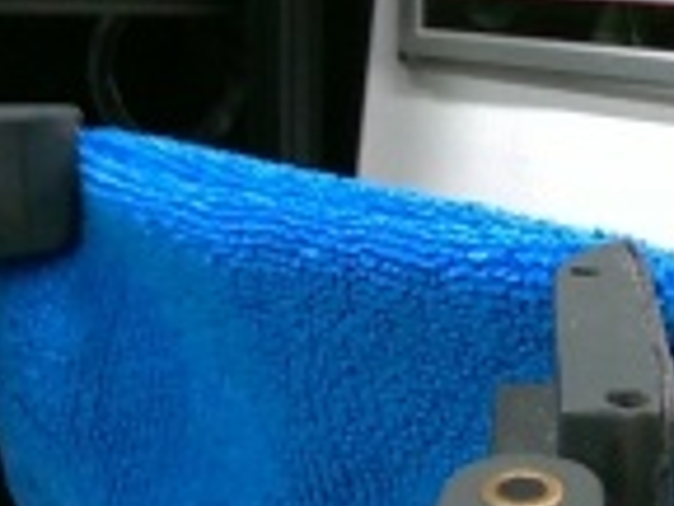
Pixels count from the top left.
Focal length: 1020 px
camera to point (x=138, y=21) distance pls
1.52 meters

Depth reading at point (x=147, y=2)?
1.43 meters

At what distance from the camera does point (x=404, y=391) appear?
0.14 meters

